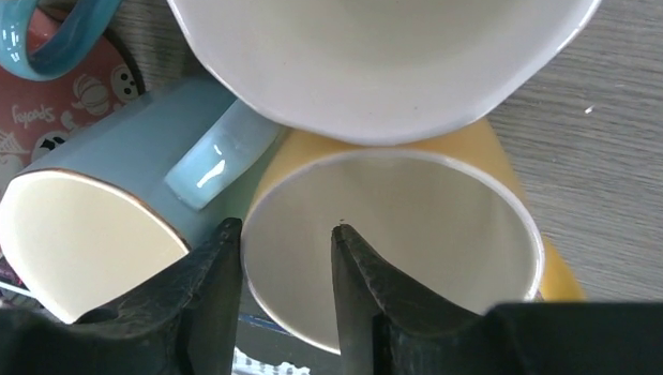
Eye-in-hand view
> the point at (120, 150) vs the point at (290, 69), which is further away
The point at (120, 150)
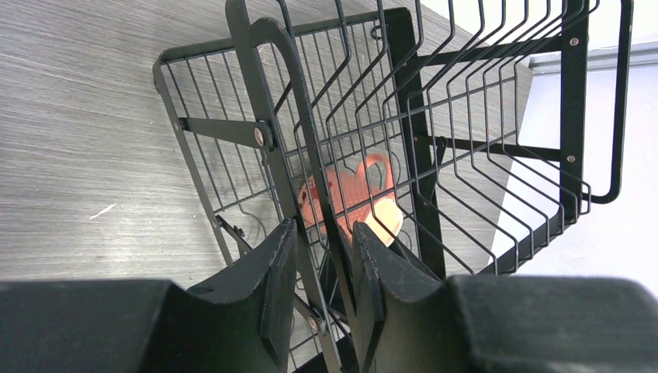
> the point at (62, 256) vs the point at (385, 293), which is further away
The point at (62, 256)
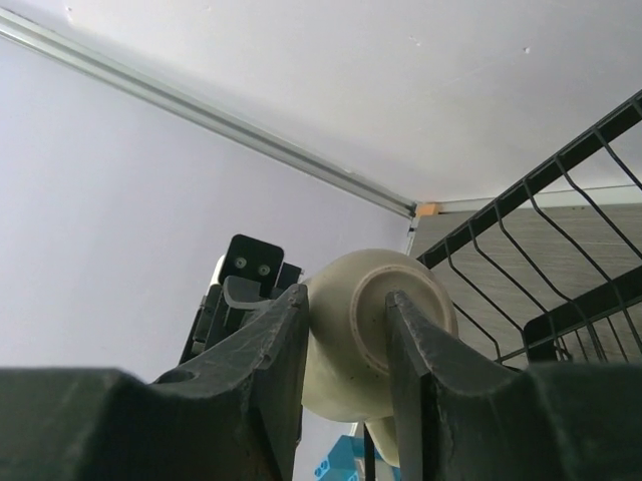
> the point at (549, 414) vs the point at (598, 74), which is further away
The point at (598, 74)
